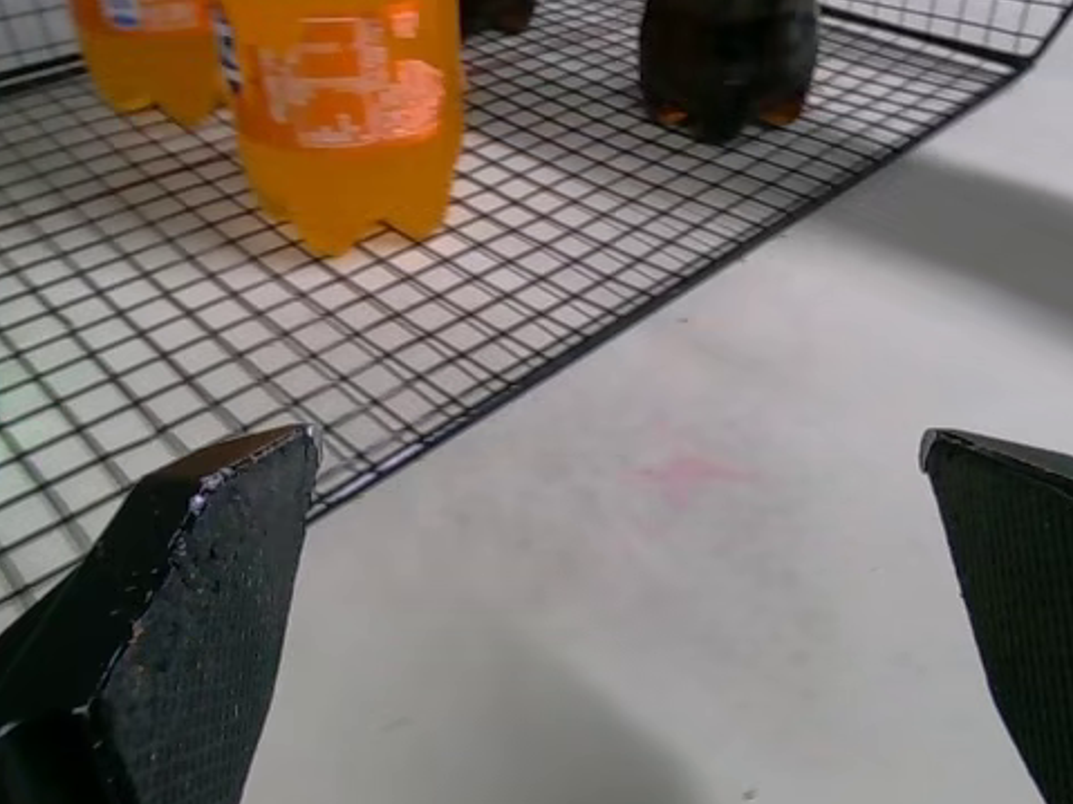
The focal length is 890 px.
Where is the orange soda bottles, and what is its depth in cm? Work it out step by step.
Position in the image: (323, 39)
Edge pixels: (236, 54), (460, 42)
Apparent size = sqrt((460 - 236)**2 + (54 - 42)**2) = 224 px
Physical size ~ 5.4 cm
Distance from the camera = focal length * physical size / apparent size = 890 * 5.4 / 224 = 21.5 cm
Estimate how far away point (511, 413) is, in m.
0.19
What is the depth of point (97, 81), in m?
0.29
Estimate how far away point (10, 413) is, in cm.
19.4
